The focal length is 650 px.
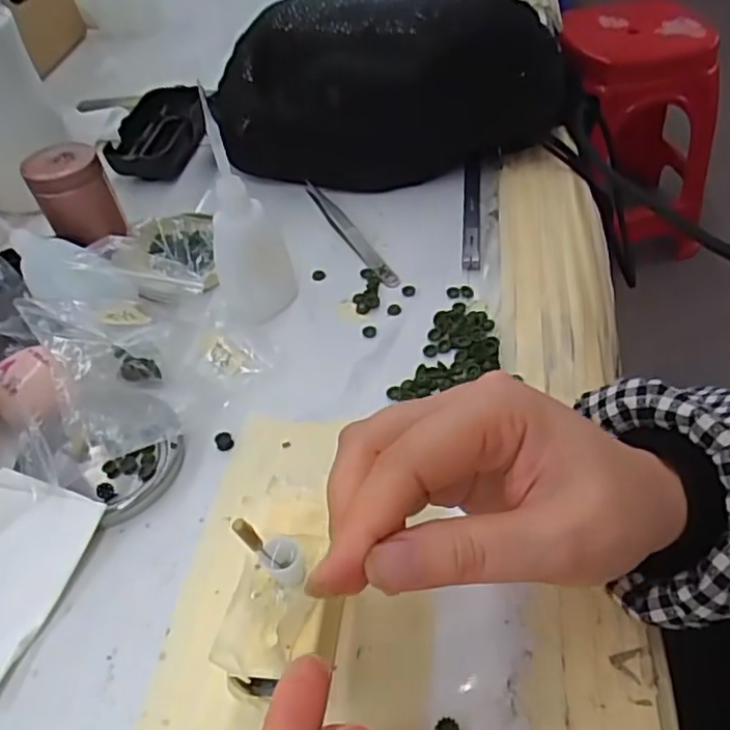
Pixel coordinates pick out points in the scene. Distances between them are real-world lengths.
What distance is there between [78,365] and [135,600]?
0.115 meters

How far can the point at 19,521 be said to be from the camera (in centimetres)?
30.0

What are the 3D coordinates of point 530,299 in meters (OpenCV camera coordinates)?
(0.097, -0.038, 0.379)

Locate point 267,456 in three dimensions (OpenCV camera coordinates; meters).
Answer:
(-0.048, 0.046, 0.328)

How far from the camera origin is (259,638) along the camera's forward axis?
227mm

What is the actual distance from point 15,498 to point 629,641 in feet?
0.889

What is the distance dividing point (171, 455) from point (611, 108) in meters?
1.320

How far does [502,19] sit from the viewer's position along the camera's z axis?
0.428m

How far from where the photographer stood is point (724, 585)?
0.706 feet

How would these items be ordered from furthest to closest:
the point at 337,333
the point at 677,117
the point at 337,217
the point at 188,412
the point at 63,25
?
the point at 677,117 > the point at 63,25 > the point at 337,217 > the point at 337,333 > the point at 188,412

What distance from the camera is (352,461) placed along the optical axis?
7.98 inches

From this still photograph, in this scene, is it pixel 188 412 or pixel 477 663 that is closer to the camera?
pixel 477 663

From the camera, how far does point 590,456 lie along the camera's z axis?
19.9 centimetres

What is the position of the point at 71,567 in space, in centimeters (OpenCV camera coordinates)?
(-12.8, 8.9, 29.1)

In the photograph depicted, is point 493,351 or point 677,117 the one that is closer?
point 493,351

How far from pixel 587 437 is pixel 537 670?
0.099 meters

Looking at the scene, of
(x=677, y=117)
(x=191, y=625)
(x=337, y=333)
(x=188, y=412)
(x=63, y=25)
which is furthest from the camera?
(x=677, y=117)

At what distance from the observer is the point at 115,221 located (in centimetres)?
45.1

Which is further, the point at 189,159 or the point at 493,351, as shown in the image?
the point at 189,159

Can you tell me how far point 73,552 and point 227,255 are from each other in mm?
177

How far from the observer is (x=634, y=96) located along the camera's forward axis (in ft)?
4.445

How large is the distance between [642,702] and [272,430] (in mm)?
208

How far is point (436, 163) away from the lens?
0.476 m
